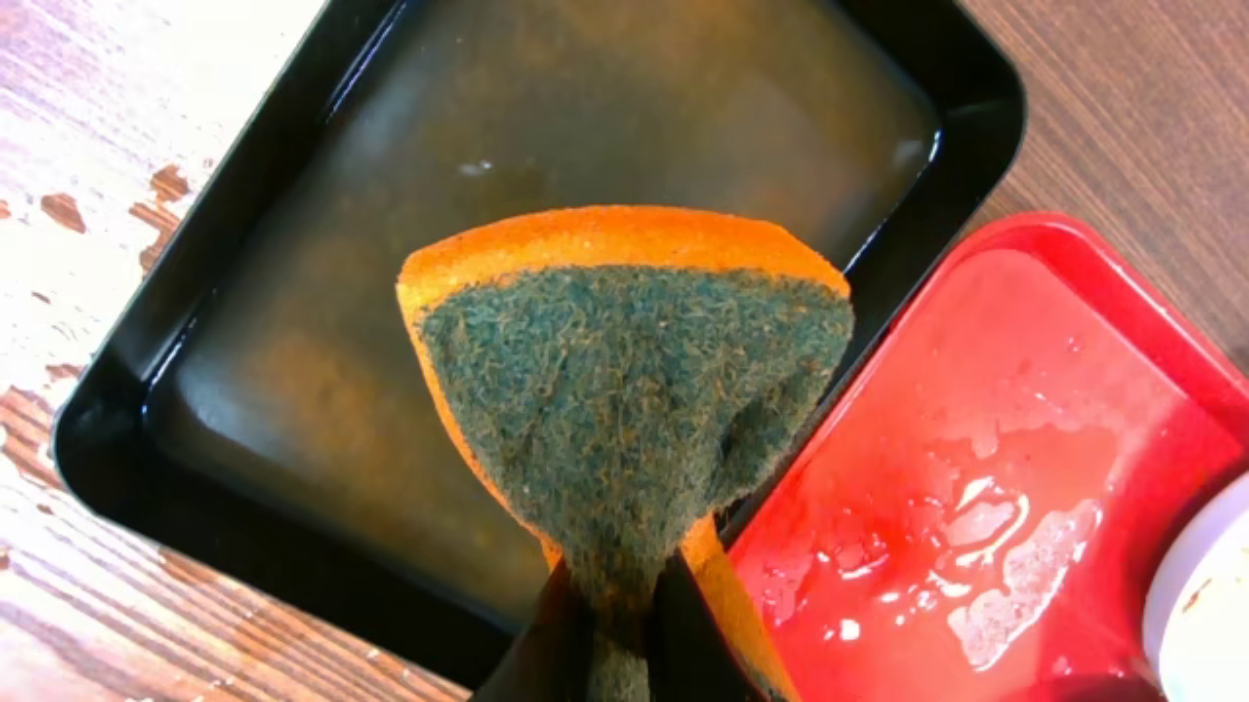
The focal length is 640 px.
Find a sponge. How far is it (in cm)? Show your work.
Location: (625, 371)
Endpoints: (494, 496), (852, 309)
Size in pixels = √((852 - 494)² + (496 - 309)²) = 404 px
True size ≈ 5.1 cm
Distance from the camera = focal length × true size / size in pixels = 640 × 5.1 / 404 = 8.1 cm
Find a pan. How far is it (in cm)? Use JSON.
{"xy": [547, 135], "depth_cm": 21.5}
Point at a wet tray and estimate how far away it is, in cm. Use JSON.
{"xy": [976, 468], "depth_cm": 28.2}
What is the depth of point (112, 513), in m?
0.190
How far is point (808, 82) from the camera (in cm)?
22.5
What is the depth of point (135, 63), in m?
0.191
